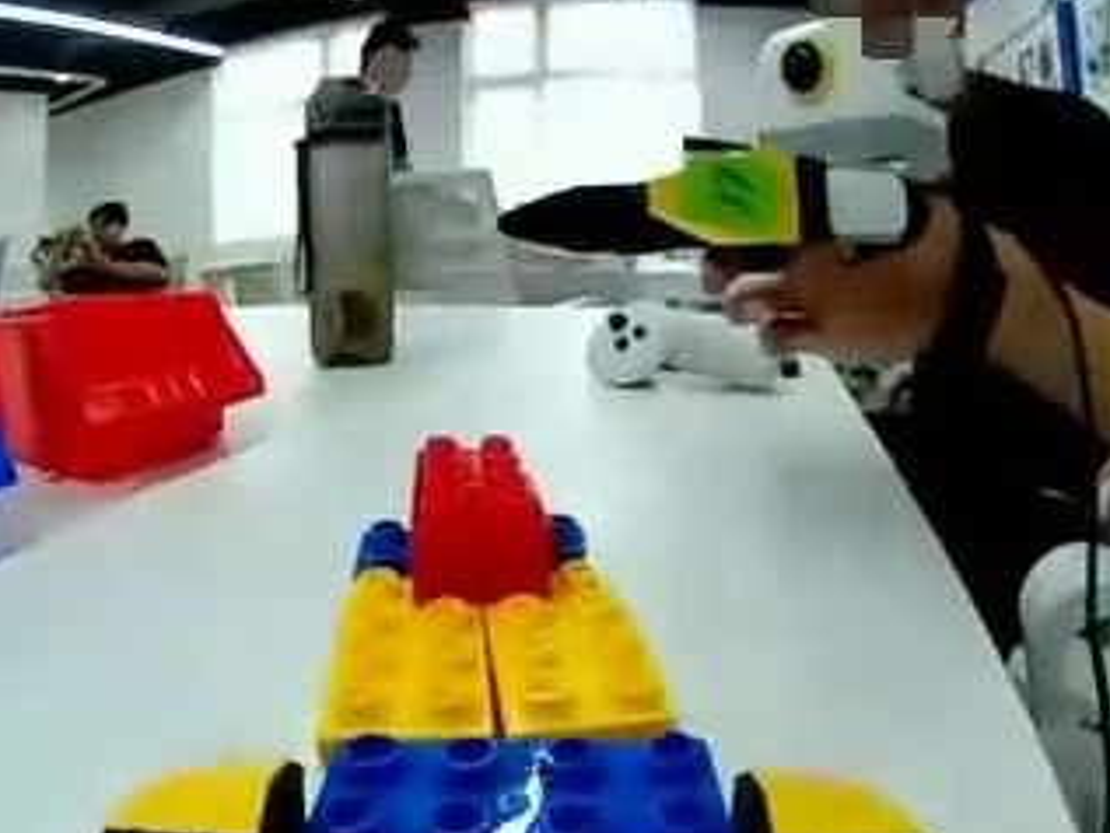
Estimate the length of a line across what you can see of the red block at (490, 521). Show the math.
True span: about 3.3 cm
Edges: (407, 521), (551, 521)
Span in the image = 551 - 407 = 144 px
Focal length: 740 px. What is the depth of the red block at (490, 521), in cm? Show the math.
Distance from the camera = focal length * true span / span in the image = 740 * 3.3 / 144 = 17.0 cm
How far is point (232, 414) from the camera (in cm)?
44.6
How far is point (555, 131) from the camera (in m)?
4.715
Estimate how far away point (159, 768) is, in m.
0.137
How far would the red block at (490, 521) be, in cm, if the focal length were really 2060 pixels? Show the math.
Distance from the camera = focal length * true span / span in the image = 2060 * 3.3 / 144 = 47.2 cm
